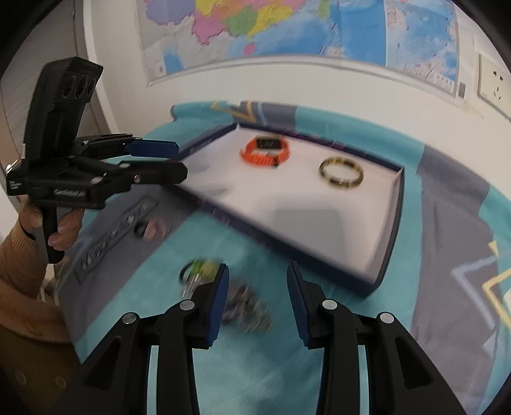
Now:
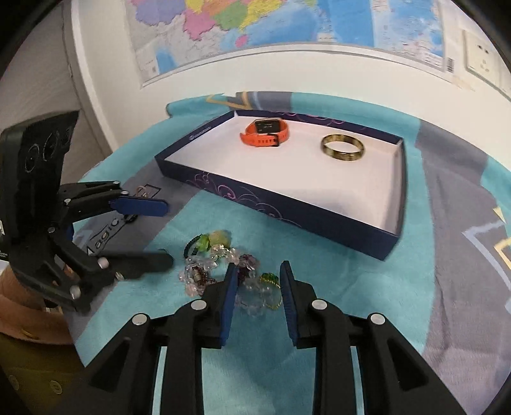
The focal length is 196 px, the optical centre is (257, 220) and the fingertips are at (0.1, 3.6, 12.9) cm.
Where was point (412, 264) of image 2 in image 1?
[392, 303]
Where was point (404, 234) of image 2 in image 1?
[390, 271]
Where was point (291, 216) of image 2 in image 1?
[281, 248]
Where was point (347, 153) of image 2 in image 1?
[344, 179]
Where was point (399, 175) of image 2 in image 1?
[394, 207]
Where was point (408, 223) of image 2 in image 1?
[395, 261]
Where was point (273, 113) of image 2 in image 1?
[276, 128]
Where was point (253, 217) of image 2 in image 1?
[245, 245]
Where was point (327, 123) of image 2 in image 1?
[329, 144]
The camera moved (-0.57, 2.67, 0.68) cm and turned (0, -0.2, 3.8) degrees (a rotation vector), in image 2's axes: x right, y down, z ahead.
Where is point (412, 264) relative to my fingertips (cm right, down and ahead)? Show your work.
Same point in image 1: (392, 303)
Lens distortion: too large to triangulate
Depth by eye: about 11.8 cm
Right of the camera: about 12.4 cm
Down from the camera: about 3.5 cm
From the fingertips = (right, down, depth) - fingertips = (12.4, 3.5, 11.8) - (0.1, 3.6, 12.9) = (12.3, -0.1, -1.1) cm
Between the fingers? no
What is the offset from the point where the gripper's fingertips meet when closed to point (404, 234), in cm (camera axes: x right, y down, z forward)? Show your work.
Same point in image 1: (390, 271)
Lens distortion: too large to triangulate
Depth by eye: about 13.8 cm
Right of the camera: about 13.1 cm
Down from the camera: about 1.2 cm
From the fingertips = (right, down, depth) - fingertips = (13.1, 1.2, 13.8) - (0.1, 3.6, 12.9) = (13.0, -2.4, 0.9) cm
Between the fingers? no
